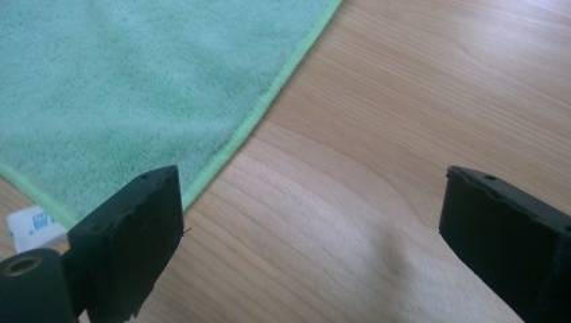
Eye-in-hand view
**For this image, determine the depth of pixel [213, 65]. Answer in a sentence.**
Pixel [213, 65] is at a depth of 169 mm.

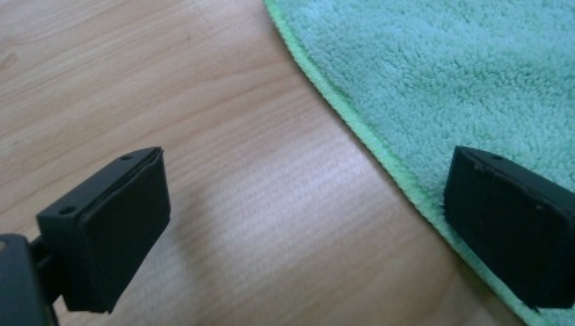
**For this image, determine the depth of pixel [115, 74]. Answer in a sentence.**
Pixel [115, 74] is at a depth of 127 mm.

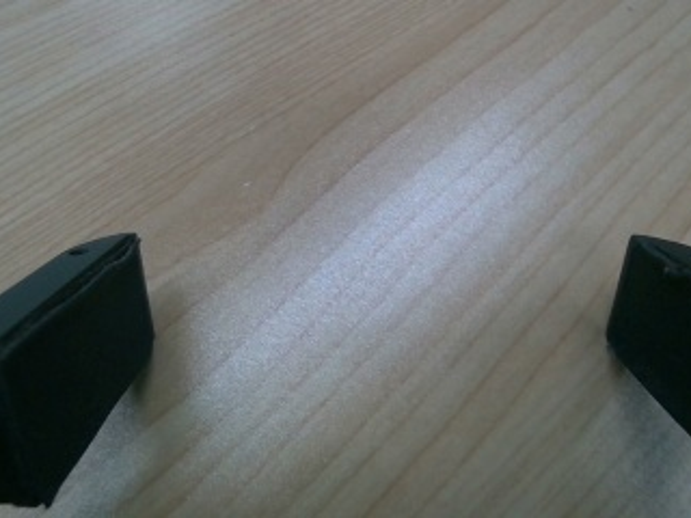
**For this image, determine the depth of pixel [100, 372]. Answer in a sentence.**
Pixel [100, 372] is at a depth of 70 mm.

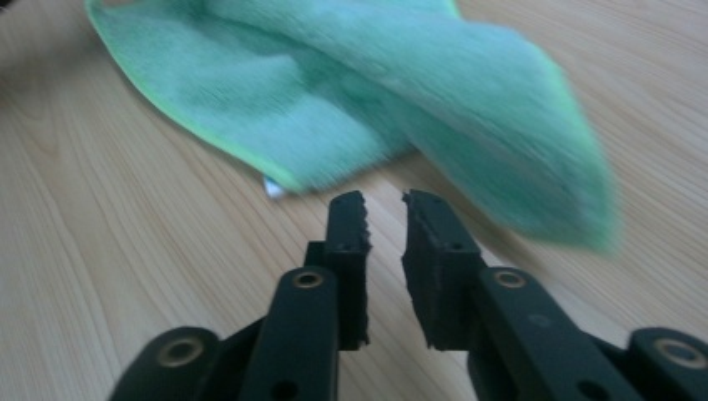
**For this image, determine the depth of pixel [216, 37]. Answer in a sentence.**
Pixel [216, 37] is at a depth of 224 mm.

